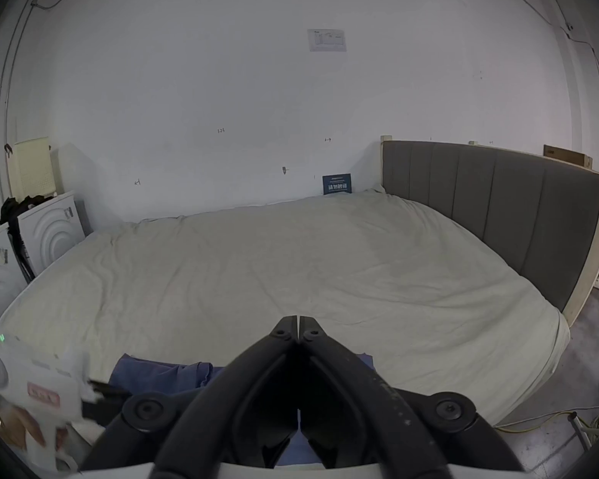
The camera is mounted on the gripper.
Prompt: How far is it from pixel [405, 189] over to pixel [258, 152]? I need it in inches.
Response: 32.1 inches

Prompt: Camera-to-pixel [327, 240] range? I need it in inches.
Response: 27.7 inches

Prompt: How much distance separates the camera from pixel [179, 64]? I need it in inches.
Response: 34.3 inches

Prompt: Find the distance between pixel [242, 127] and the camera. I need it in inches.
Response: 43.0 inches

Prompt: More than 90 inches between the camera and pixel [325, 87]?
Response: No

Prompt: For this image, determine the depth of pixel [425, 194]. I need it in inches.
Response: 30.6 inches

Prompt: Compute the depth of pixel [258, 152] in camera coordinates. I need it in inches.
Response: 45.8 inches

